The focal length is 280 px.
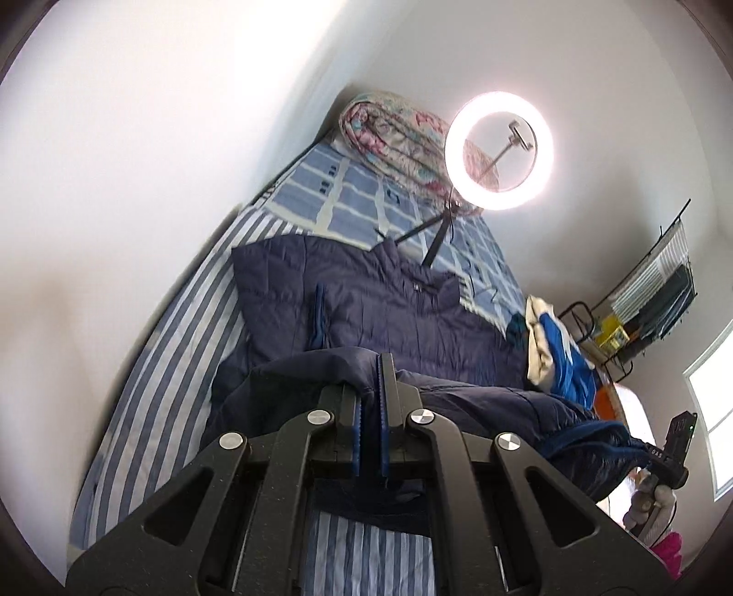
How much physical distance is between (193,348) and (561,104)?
80.10 inches

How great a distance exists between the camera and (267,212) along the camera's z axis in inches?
21.39

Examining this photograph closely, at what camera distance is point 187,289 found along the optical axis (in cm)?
31.5

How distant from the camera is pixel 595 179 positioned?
141.5 centimetres

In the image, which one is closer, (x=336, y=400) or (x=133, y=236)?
(x=336, y=400)

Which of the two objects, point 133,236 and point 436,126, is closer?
point 133,236

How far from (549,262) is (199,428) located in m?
2.348

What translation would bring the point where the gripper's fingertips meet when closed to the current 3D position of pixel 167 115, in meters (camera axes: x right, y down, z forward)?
(-0.151, -0.166, 0.009)

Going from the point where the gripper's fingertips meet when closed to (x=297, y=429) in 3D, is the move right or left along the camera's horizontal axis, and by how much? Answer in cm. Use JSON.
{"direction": "left", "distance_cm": 2.0}

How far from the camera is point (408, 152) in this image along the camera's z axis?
101.6 cm

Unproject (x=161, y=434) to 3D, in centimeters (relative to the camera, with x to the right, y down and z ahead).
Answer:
(-20.7, 14.4, 19.5)

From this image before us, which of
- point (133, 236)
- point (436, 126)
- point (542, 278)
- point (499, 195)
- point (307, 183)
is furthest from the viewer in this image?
point (542, 278)

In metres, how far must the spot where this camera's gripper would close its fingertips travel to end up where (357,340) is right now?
0.264

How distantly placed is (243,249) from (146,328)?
189mm

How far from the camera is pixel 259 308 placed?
0.346m

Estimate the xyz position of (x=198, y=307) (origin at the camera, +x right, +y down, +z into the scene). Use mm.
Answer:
(-216, 22, 311)

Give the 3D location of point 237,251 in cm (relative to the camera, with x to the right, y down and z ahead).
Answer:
(-19.7, -5.7, 38.8)

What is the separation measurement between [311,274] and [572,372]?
2.251 feet

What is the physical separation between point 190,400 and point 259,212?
1.167 ft

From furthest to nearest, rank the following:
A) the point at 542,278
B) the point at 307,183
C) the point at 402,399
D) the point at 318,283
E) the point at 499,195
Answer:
the point at 542,278
the point at 307,183
the point at 499,195
the point at 318,283
the point at 402,399

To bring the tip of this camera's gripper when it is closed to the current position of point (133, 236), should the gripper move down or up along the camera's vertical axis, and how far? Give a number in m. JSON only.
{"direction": "up", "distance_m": 0.081}

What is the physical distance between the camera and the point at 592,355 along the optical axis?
7.007 ft

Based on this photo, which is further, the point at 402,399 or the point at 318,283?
the point at 318,283

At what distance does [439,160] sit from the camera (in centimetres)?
103.8

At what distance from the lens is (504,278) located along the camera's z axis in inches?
42.81

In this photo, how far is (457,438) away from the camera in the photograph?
6.6cm

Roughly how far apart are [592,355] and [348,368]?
310.4cm
